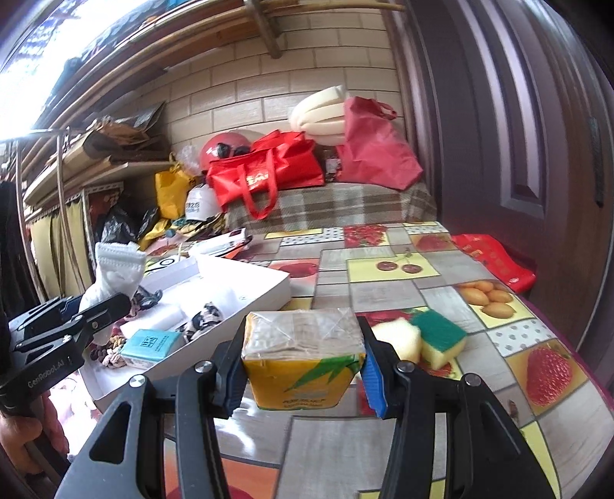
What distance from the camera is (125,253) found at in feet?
0.466

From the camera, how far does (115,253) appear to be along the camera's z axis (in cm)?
13.7

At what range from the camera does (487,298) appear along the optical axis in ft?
0.847

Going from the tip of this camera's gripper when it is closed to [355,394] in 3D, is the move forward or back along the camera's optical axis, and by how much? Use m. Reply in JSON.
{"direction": "forward", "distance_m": 0.048}

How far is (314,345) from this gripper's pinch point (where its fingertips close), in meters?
0.040

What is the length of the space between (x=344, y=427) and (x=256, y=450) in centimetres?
7.0

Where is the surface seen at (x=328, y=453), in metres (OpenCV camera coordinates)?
(0.017, 0.138, 0.127)

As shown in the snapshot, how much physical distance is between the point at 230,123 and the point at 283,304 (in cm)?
104.5

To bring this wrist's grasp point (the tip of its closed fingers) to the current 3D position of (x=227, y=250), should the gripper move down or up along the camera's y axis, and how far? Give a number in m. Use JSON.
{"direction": "up", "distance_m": 0.061}

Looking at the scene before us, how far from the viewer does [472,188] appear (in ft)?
2.125

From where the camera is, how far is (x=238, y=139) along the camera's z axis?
85.9cm

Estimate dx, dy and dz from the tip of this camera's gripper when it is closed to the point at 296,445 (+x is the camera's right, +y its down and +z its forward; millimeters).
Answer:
(-7, 100, 7)

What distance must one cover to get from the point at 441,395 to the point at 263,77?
1279 mm

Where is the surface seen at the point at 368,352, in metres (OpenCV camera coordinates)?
(0.025, 0.036, 0.087)

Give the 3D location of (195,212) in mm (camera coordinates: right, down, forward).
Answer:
(-454, -197, 894)

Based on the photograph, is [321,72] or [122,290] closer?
[122,290]

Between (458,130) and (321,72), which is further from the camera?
(321,72)

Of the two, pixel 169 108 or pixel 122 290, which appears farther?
pixel 169 108

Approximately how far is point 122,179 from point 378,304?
4.263 ft

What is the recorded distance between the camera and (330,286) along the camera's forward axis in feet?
1.218

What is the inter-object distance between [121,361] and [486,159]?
3.395 feet

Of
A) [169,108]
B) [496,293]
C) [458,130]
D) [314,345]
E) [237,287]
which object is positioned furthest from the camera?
[169,108]

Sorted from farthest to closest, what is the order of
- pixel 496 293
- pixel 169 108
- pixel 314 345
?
pixel 169 108 > pixel 496 293 > pixel 314 345

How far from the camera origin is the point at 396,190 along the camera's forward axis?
2.215 ft

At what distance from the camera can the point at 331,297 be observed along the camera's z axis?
0.344 m

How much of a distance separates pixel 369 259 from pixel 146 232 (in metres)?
0.954

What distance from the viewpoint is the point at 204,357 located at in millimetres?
219
